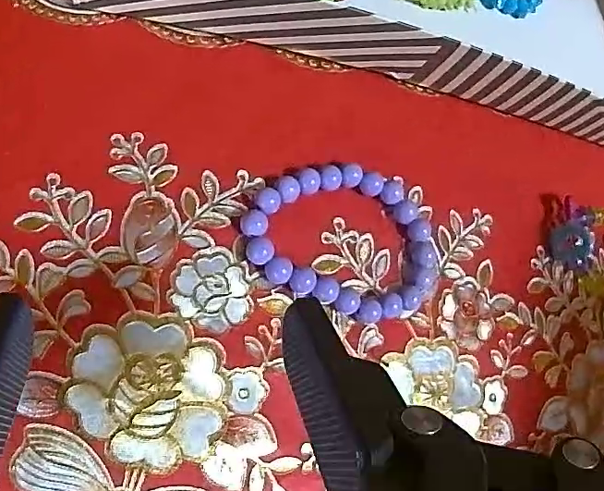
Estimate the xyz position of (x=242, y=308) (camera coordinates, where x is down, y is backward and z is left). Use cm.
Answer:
(2.1, -19.0, 1.9)

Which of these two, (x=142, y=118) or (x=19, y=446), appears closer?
(x=19, y=446)

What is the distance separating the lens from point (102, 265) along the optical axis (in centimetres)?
17.7

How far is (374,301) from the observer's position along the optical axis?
0.660 feet

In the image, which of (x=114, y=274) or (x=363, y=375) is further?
(x=114, y=274)

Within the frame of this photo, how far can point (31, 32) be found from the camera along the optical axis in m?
0.189

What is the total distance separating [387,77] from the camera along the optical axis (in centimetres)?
24.1

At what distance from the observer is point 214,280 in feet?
0.619

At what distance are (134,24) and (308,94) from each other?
7.5cm

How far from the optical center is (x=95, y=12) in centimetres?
20.1

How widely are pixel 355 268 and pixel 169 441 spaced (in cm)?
8.9

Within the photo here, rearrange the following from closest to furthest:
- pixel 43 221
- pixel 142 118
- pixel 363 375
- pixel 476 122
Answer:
1. pixel 363 375
2. pixel 43 221
3. pixel 142 118
4. pixel 476 122

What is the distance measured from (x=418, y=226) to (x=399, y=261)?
0.049 ft

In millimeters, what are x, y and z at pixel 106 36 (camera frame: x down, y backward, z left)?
(-81, -200, 73)

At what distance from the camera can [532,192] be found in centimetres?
25.4

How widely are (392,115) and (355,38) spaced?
3.9 centimetres

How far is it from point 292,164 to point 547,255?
0.129 m

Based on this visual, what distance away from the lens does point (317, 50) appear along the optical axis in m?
0.221

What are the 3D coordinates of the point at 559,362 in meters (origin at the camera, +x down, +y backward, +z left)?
(0.054, -0.235, -0.118)

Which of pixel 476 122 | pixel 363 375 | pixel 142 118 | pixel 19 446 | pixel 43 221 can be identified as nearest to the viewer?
pixel 363 375

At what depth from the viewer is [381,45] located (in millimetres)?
215

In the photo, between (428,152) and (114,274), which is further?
(428,152)
